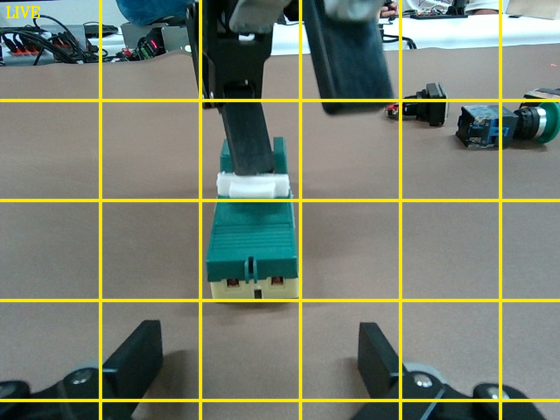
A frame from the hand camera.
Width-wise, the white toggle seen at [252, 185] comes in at 0.013 m.
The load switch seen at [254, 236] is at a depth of 0.170 m.
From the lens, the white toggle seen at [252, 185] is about 0.180 m away.
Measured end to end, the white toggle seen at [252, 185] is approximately 0.040 m.
